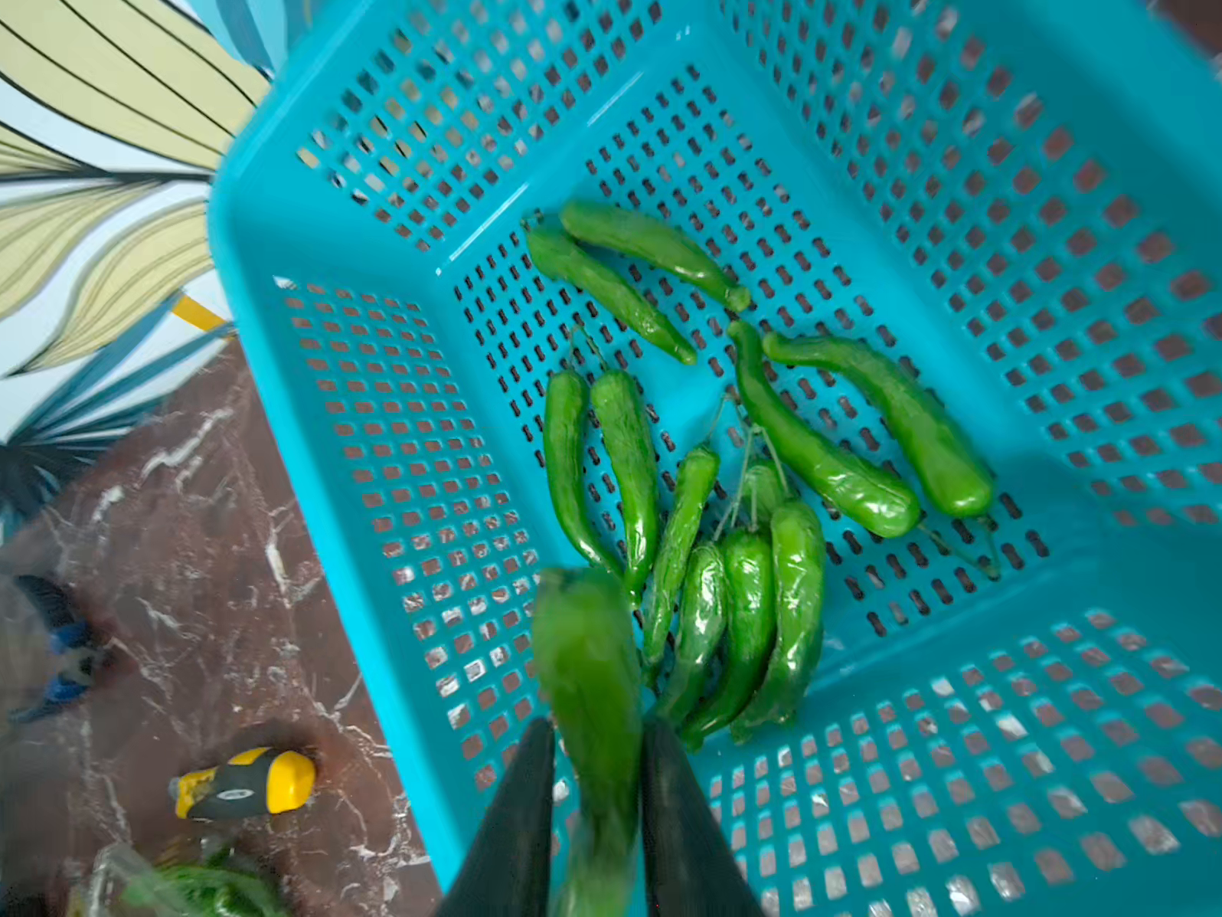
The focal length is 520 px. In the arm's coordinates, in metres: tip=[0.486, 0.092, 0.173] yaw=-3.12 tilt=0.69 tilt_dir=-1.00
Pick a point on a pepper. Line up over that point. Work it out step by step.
Pepper: at (860, 487)
Spot straight below the gripper: (718, 619)
Gap right in the image ~ 0.053 m
Gap up in the image ~ 0.049 m
Image right, in the arm's axes = (cos(yaw), sin(yaw)) = (cos(-3.12), sin(-3.12)) = (-1.000, -0.022)
Image up, in the arm's axes = (-sin(yaw), cos(yaw)) = (0.022, -1.000)
Move = gap right * image right + gap up * image up = 0.053 * (-1.000, -0.022) + 0.049 * (0.022, -1.000) = (-0.052, -0.050) m
Goal = tip + move = (0.486, 0.092) + (-0.052, -0.050) = (0.434, 0.042) m
Length of the move = sqrt((-0.052)**2 + (-0.050)**2) = 0.072 m
Lined up already (within 0.02 m)? 0.072 >= 0.02, so no
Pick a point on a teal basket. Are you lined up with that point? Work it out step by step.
Teal basket: at (987, 184)
Spot straight below the gripper: (718, 619)
Gap right in the image ~ 0.087 m
Gap up in the image ~ 0.128 m
Image right, in the arm's axes = (cos(yaw), sin(yaw)) = (cos(-3.12), sin(-3.12)) = (-1.000, -0.022)
Image up, in the arm's axes = (-sin(yaw), cos(yaw)) = (0.022, -1.000)
Move = gap right * image right + gap up * image up = 0.087 * (-1.000, -0.022) + 0.128 * (0.022, -1.000) = (-0.084, -0.130) m
Goal = tip + move = (0.486, 0.092) + (-0.084, -0.130) = (0.402, -0.038) m
Length of the move = sqrt((-0.084)**2 + (-0.130)**2) = 0.155 m
Lined up (within 0.02 m)? 0.155 >= 0.02, so no
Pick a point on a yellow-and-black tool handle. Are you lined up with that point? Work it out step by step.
Yellow-and-black tool handle: at (263, 781)
Spot straight below the gripper: (718, 619)
Gap right in the image ~ -0.284 m
Gap up in the image ~ -0.116 m
Image right, in the arm's axes = (cos(yaw), sin(yaw)) = (cos(-3.12), sin(-3.12)) = (-1.000, -0.022)
Image up, in the arm's axes = (-sin(yaw), cos(yaw)) = (0.022, -1.000)
Move = gap right * image right + gap up * image up = -0.284 * (-1.000, -0.022) + (-0.116) * (0.022, -1.000) = (0.281, 0.122) m
Goal = tip + move = (0.486, 0.092) + (0.281, 0.122) = (0.767, 0.214) m
Length of the move = sqrt(0.281**2 + 0.122**2) = 0.306 m
Lined up (within 0.02 m)? 0.306 >= 0.02, so no
